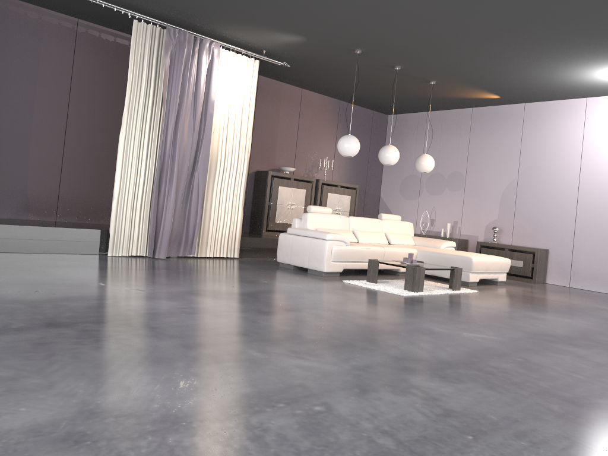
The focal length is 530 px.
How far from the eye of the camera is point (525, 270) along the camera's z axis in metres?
8.36

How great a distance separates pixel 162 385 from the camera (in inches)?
84.3

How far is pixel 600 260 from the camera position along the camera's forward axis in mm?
7952

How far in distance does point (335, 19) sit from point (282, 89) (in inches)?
131

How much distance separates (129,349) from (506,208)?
789 centimetres

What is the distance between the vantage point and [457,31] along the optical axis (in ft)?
19.9

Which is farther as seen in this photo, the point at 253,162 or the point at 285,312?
the point at 253,162

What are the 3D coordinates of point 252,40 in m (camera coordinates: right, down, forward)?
(-0.70, -2.19, 7.14)

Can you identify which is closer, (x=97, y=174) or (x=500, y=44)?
(x=500, y=44)

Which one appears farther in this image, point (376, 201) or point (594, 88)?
point (376, 201)

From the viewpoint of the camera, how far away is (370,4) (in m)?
5.53

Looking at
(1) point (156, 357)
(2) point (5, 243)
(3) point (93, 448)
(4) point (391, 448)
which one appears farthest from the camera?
(2) point (5, 243)

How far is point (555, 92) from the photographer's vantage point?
323 inches

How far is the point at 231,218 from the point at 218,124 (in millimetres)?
1321

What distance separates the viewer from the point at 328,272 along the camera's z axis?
6393mm

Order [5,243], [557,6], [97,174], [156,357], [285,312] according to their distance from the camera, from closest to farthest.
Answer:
[156,357]
[285,312]
[557,6]
[5,243]
[97,174]

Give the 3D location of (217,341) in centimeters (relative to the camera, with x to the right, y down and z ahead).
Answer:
(-48, 77, 290)

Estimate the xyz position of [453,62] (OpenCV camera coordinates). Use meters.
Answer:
(2.05, -1.91, 7.21)

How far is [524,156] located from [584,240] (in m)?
1.71

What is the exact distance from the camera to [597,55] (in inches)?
251

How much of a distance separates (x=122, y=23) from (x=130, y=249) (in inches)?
119

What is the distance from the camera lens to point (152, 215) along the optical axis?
6464mm

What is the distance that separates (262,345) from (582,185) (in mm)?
7114
